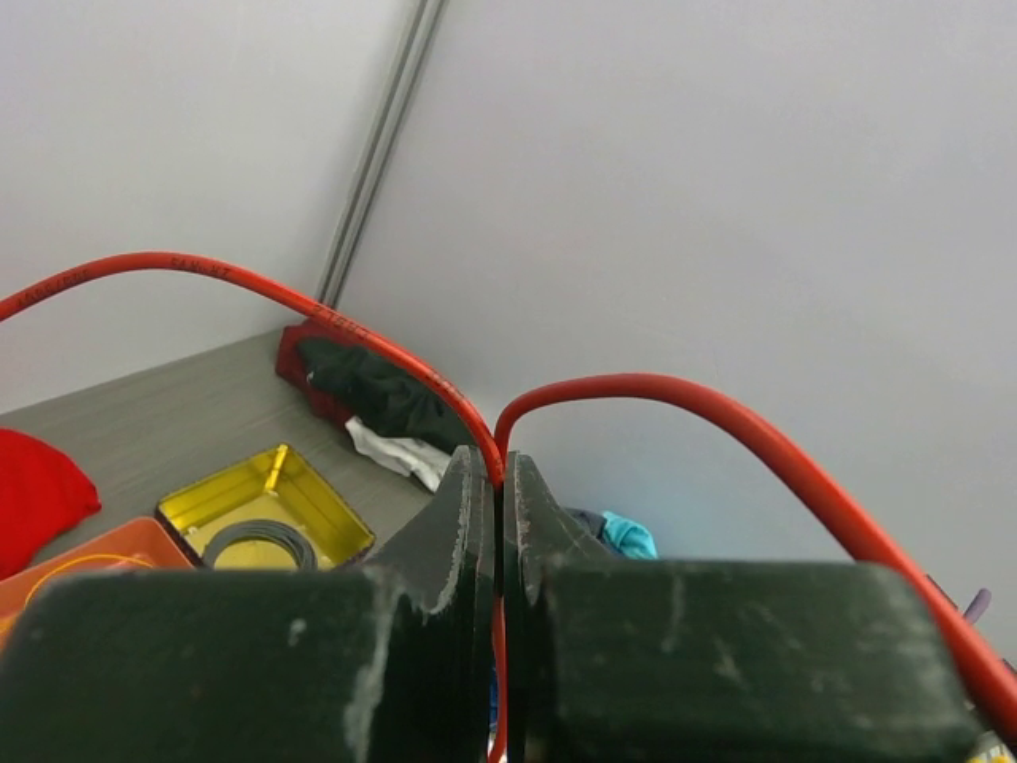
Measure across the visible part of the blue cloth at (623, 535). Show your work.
True size ≈ 7.0 cm
Opposite edges: (604, 526), (657, 552)
Size in the image = √((657 - 604)² + (552 - 526)²) = 59 px
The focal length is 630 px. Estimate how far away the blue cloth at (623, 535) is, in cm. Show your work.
Distance from the camera = focal length × true size / size in the image = 630 × 7.0 / 59 = 74.7 cm
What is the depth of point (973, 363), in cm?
60.5
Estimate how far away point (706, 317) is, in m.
0.724
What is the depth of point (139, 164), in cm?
61.6
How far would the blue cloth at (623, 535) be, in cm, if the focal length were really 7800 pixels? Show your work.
Distance from the camera = focal length × true size / size in the image = 7800 × 7.0 / 59 = 925.4 cm
